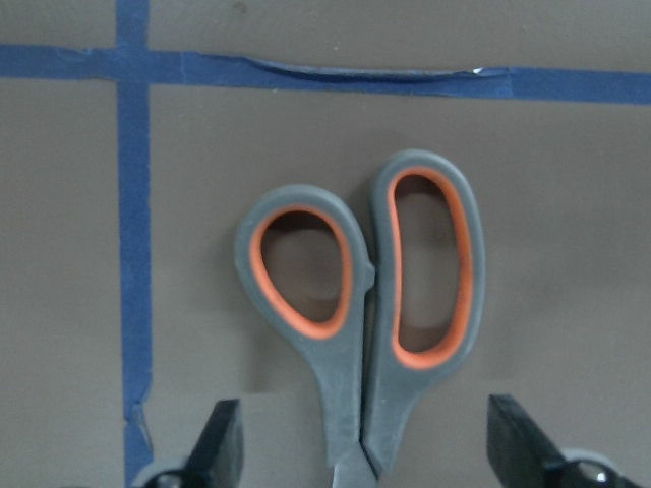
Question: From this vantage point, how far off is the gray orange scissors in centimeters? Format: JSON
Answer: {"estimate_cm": 15.3}

